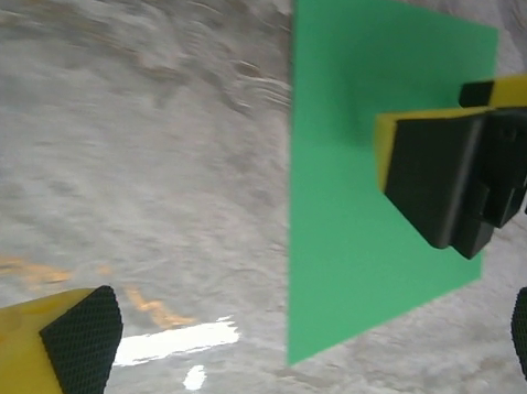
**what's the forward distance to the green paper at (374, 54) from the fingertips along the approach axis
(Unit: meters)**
approx. 0.167 meters

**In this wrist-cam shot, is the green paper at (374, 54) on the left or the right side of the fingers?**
right

